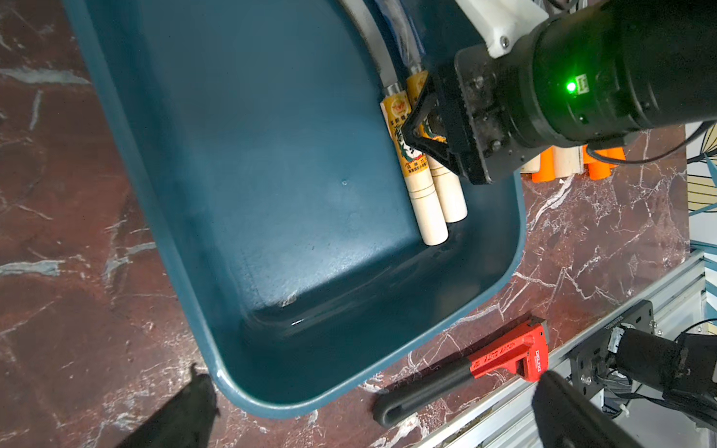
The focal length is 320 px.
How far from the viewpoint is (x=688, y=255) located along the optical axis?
1.850 feet

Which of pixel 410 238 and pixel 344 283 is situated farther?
pixel 410 238

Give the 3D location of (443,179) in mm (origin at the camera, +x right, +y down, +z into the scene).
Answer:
(76, -38, 285)

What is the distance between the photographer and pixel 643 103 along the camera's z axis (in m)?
0.117

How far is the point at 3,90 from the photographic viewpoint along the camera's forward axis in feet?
0.600

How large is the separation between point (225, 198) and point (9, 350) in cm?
13.7

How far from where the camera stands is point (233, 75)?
0.222 meters

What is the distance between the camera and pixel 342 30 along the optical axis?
0.250 meters

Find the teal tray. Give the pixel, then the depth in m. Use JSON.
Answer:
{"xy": [239, 139], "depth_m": 0.228}

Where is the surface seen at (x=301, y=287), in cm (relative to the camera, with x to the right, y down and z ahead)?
(-4.4, 4.5, 25.9)

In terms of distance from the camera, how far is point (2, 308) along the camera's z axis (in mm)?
194

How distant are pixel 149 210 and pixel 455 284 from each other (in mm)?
214

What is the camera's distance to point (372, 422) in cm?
30.5

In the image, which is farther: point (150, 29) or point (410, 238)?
point (410, 238)

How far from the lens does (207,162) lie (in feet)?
0.726

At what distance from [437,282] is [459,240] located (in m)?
0.052

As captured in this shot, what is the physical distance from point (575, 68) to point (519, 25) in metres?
0.050

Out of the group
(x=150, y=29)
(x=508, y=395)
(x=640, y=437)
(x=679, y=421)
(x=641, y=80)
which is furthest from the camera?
(x=679, y=421)
